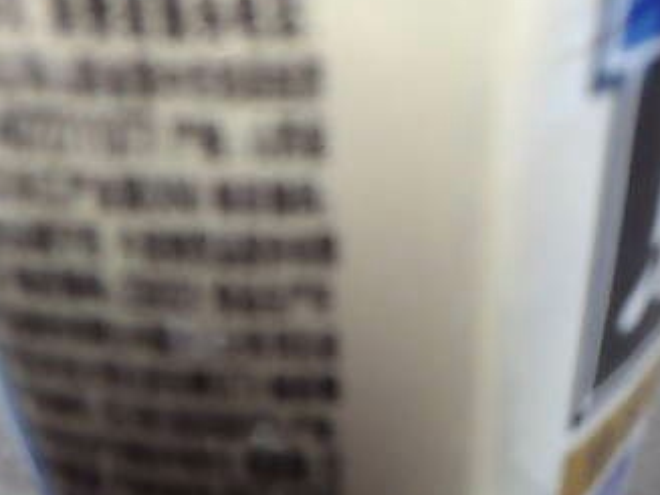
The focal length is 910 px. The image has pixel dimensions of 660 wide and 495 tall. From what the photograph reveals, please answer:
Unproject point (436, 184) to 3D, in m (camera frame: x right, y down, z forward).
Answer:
(0.006, -0.004, 0.054)

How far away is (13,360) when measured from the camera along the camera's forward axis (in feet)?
0.210

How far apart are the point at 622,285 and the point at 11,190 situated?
0.041 meters

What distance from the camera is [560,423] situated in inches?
2.56

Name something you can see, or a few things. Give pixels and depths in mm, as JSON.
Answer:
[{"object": "label", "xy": [315, 314], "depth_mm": 58}]

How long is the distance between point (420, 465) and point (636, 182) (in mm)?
24

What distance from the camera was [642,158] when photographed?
0.059m

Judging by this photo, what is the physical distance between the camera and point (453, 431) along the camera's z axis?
6.1 cm

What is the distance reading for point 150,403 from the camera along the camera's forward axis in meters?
0.063

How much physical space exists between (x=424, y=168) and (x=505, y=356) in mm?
14

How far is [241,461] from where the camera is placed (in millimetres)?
64

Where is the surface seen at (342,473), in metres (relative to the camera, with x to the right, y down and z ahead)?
(0.001, 0.016, 0.063)

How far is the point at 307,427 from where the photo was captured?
0.203 feet

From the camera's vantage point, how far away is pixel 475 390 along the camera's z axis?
0.196ft

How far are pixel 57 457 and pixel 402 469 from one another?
0.026 meters
